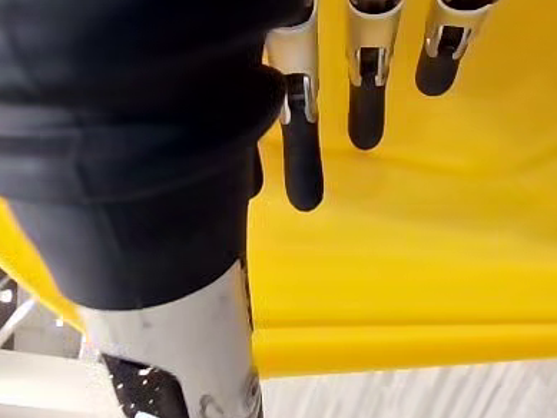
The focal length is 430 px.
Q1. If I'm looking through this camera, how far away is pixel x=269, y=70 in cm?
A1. about 6.1 cm

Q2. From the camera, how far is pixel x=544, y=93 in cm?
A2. about 19.2 cm

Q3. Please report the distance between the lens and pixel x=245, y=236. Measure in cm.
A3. about 7.6 cm

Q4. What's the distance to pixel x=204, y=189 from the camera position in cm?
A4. about 6.3 cm

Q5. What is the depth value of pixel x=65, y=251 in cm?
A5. about 6.4 cm

